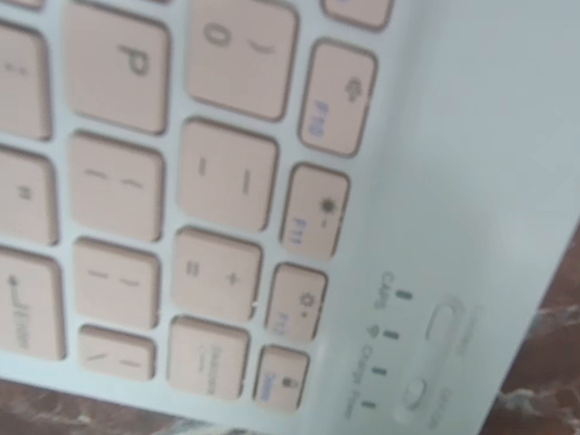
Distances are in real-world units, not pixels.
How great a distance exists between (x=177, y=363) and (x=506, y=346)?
66mm

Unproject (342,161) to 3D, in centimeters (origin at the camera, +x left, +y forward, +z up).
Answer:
(-0.9, 6.6, 0.8)

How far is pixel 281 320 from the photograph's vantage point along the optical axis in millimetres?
78

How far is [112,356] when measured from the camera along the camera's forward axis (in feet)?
0.29

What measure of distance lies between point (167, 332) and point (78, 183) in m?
0.03

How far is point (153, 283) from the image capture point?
0.08 meters

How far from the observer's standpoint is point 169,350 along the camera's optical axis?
3.39 inches

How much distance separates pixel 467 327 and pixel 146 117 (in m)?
0.06

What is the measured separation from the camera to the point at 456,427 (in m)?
0.08

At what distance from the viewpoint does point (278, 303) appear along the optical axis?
3.05 inches

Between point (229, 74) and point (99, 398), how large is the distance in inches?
2.83

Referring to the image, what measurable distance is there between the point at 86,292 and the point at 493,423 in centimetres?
8.7

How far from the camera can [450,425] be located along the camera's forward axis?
7.7 centimetres

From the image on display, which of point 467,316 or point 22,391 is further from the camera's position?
point 22,391

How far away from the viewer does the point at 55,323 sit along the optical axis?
0.09 meters

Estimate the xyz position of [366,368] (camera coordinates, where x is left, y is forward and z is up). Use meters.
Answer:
(-0.016, 0.077, -0.028)

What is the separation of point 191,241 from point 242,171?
0.053 ft

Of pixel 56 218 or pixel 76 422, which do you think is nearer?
pixel 56 218

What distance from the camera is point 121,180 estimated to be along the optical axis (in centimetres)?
7.5

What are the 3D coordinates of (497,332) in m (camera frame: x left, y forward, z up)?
(-0.039, 0.069, -0.020)
